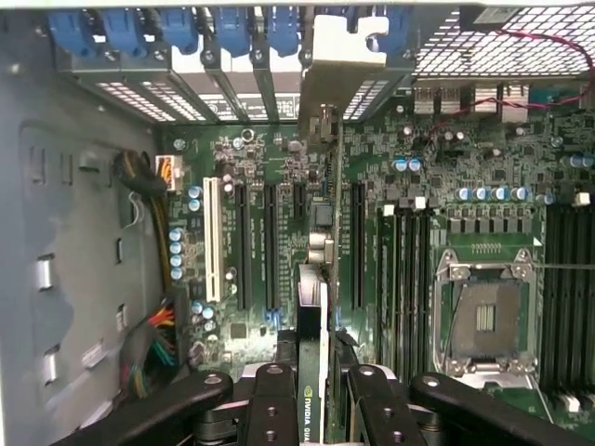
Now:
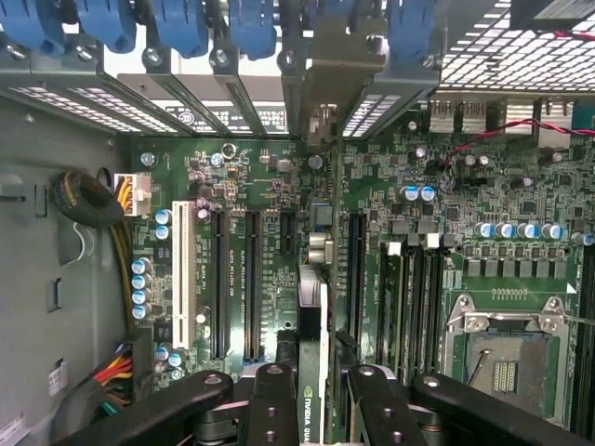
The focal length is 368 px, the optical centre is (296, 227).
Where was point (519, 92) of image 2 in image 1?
[484, 78]
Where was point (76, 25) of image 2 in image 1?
[153, 36]
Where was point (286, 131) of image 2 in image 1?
[295, 117]
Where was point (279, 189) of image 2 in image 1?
[291, 165]
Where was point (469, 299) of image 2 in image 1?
[452, 253]
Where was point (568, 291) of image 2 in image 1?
[534, 244]
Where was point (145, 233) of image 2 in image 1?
[179, 207]
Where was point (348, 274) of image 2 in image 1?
[351, 236]
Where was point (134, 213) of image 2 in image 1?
[173, 188]
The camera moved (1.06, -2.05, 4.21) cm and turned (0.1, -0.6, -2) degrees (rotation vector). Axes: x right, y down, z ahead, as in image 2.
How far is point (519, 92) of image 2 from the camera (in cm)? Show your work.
Match in image 1: (484, 78)
Lens distortion: small
Corrected for the turn = (484, 78) rotated by (-0.1, 0.6, 2) degrees = (494, 85)
Disparity in x = 494 - 519 = -25 px
Pixels from centre = 494 - 296 = 198 px
Depth = (focal length × move right - pixels from centre × move ahead) / disparity = (368 × 1.06 - 198 × 4.21) / (-25) = (390.08 - 833.58) / (-25) = -443.5 / (-25) = 17.7 cm
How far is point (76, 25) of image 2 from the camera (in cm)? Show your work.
Match in image 1: (153, 36)
Lens distortion: small
Corrected for the turn = (153, 36) rotated by (-0.1, 0.6, 2) degrees = (164, 33)
Disparity in x = 164 - 76 = 88 px
Pixels from centre = 164 - 296 = -132 px
Depth = (focal length × move right - pixels from centre × move ahead) / disparity = (368 × 1.06 - (-132) × 4.21) / 88 = (390.08 - (-555.72)) / 88 = 945.8 / 88 = 10.7 cm
